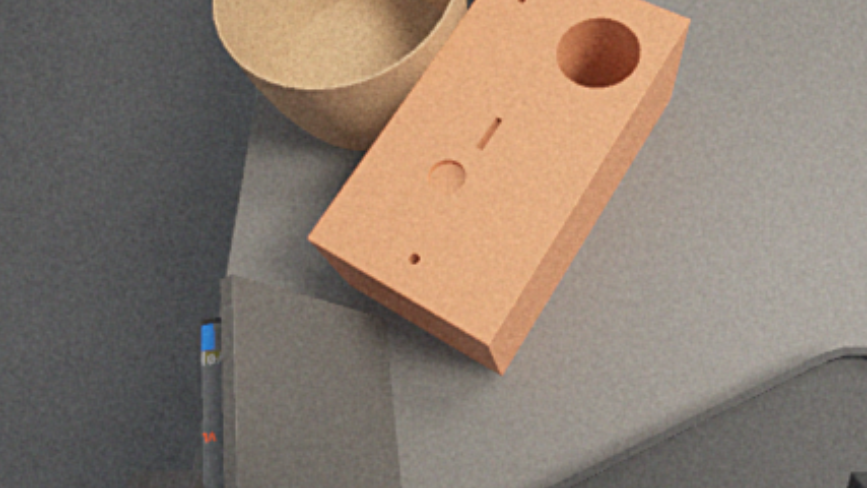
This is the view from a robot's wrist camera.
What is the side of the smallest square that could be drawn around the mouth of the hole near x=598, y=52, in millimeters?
43
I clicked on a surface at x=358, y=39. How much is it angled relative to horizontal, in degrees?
0
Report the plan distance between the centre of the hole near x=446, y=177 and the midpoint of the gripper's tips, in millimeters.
165
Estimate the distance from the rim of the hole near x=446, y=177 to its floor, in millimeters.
5
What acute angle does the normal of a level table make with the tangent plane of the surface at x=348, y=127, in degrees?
7
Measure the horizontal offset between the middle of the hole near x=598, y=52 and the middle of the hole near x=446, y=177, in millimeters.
101
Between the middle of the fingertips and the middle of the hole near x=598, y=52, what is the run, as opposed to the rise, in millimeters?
226
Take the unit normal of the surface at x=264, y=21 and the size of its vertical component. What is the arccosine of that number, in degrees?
82
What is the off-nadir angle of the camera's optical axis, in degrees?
23
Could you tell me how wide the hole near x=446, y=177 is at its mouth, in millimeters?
19
